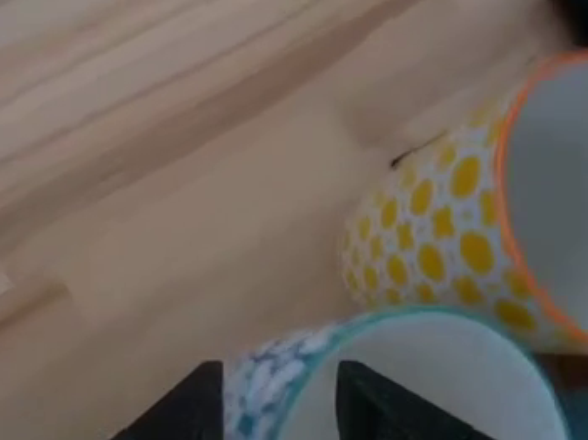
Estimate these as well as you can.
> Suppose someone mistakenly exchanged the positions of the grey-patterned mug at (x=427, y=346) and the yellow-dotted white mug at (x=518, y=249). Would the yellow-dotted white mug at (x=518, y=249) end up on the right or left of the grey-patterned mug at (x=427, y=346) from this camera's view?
left
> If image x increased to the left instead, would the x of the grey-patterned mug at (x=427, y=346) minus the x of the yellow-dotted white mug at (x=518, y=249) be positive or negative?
positive
